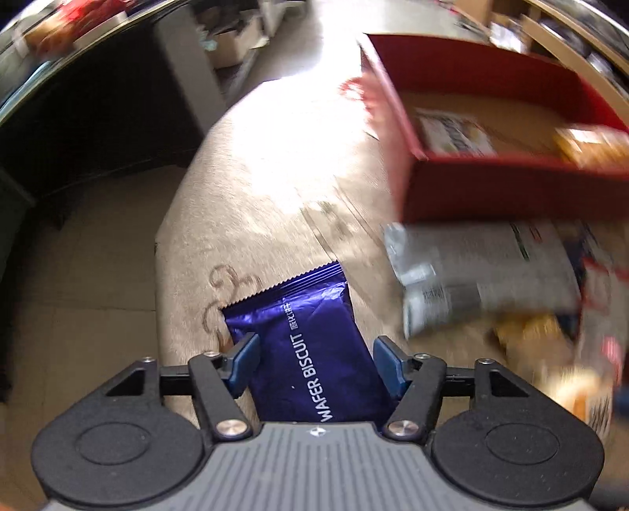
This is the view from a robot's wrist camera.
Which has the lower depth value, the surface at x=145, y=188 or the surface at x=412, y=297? The surface at x=412, y=297.
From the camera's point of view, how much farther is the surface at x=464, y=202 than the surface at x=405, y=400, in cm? Approximately 7.4 cm.
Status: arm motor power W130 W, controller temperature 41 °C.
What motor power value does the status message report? W130 W
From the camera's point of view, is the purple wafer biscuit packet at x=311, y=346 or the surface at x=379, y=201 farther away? The surface at x=379, y=201.
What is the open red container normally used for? Holding or storing items
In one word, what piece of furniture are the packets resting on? Table
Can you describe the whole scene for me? A gripper with blue-tipped fingers is positioned around a shiny purple packet on a pale, shiny covered surface. Other snack-like packets and an open red box sit nearby. A tiled floor and some dark furniture can be seen in the background.
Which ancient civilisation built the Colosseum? The ancient Romans built the Colosseum.
